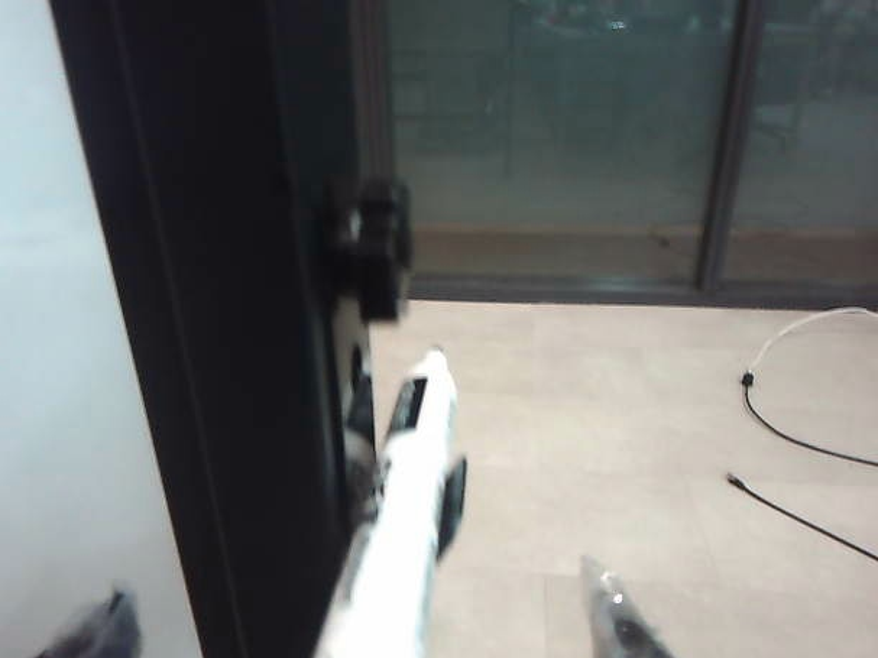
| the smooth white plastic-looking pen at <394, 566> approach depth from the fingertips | 0.009 m |
